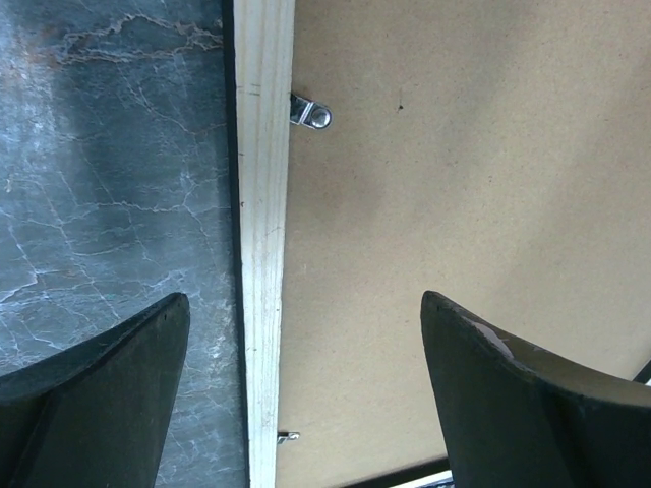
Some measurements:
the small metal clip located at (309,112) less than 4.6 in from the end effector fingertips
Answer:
Yes
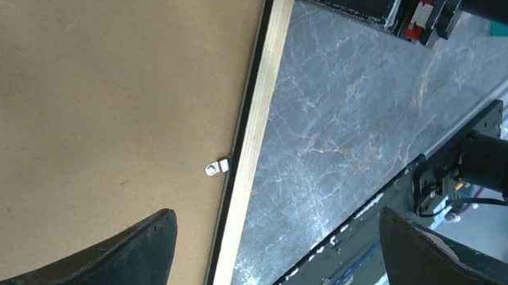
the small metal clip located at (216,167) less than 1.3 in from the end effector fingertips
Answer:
No
